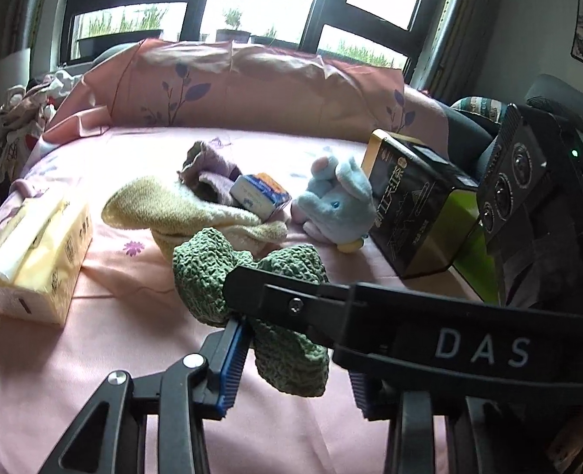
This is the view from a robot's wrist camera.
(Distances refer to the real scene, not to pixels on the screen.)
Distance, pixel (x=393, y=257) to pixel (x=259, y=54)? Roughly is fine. 0.57 meters.
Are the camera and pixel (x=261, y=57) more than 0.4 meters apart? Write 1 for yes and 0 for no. 1
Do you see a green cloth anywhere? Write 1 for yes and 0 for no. 1
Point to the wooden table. The camera can't see the wooden table from here.
